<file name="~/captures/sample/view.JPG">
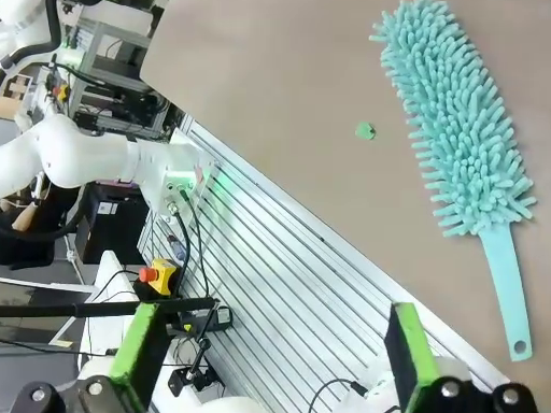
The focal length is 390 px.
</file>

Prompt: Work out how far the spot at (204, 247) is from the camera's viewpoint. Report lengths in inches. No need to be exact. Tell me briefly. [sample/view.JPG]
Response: It's 37 inches away.

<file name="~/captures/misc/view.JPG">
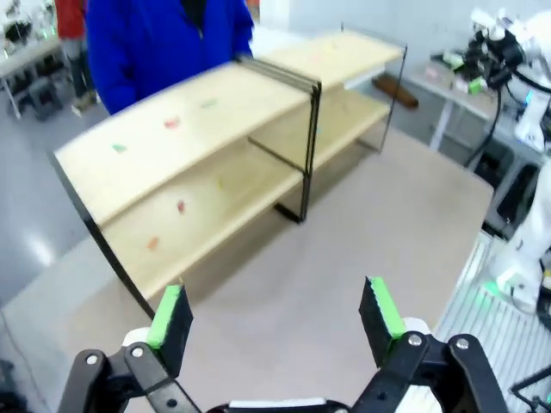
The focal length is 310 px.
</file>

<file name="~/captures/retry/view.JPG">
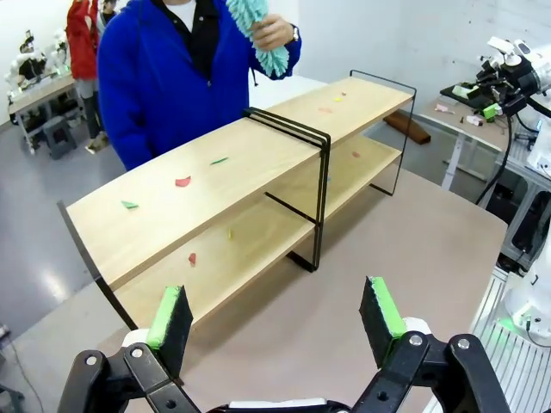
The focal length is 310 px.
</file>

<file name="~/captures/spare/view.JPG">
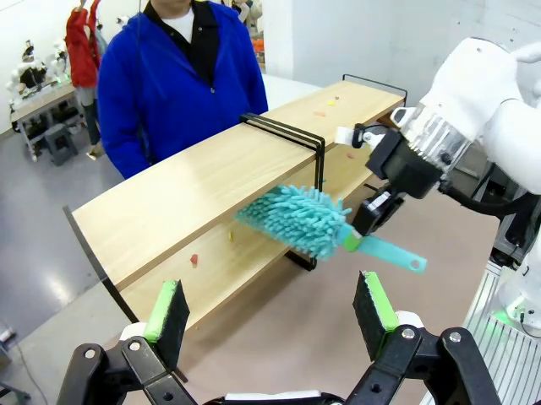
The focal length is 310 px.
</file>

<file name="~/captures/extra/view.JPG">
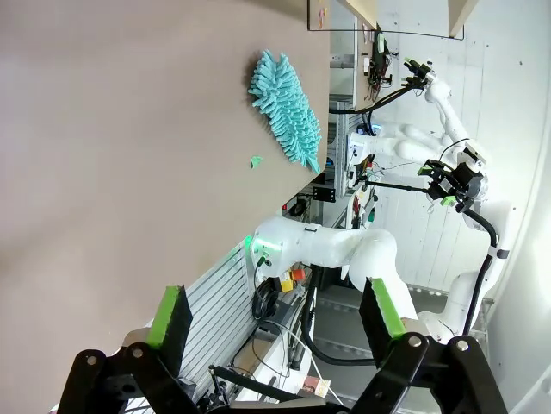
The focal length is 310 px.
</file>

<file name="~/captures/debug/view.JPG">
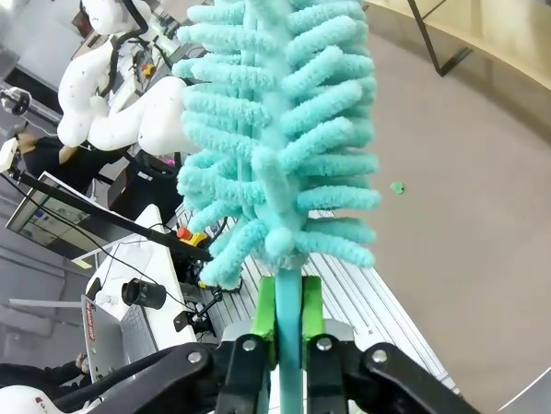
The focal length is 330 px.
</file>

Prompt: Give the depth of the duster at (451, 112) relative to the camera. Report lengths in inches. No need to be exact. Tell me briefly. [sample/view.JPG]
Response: The duster at (451, 112) sits about 15 inches away.

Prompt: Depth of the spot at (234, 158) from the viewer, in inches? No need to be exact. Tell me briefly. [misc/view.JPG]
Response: Close to 27 inches.

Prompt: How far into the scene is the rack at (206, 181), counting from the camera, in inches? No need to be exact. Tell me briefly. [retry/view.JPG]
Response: Depth: 18 inches.

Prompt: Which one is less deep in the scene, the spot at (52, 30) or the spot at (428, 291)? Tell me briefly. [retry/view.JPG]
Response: Going with the spot at (428, 291).

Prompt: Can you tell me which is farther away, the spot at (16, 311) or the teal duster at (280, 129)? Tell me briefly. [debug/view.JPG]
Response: The spot at (16, 311) is farther.

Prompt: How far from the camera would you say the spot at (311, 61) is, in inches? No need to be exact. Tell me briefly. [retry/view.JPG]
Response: The spot at (311, 61) sits about 99 inches away.

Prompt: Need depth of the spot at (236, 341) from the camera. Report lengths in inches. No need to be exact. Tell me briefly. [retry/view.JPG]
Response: I'd estimate 24 inches.

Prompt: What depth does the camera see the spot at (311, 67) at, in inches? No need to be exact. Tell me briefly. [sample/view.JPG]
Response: Around 22 inches.

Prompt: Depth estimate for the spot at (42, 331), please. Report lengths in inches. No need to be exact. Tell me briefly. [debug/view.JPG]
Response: Its depth is about 104 inches.

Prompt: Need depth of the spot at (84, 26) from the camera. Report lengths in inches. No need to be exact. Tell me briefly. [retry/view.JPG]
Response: 77 inches.

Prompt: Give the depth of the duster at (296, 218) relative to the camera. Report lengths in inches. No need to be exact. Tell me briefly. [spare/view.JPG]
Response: Its depth is about 19 inches.

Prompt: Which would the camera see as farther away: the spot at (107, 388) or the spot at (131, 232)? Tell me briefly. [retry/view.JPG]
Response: The spot at (131, 232).

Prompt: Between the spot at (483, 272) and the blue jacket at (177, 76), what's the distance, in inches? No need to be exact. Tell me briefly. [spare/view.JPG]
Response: Estimated: 38 inches.

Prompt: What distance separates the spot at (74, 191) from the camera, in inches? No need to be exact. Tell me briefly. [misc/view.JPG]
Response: I'd say 14 inches.

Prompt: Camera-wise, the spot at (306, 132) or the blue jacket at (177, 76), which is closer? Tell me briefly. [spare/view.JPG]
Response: The spot at (306, 132) is closer to the camera.

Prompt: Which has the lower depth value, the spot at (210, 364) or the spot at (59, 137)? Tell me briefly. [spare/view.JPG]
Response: Should be the spot at (210, 364).

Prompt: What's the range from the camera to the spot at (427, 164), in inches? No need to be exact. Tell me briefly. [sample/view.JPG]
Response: About 16 inches from the camera.

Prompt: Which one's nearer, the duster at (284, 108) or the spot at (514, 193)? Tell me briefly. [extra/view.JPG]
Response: Looks like the duster at (284, 108).

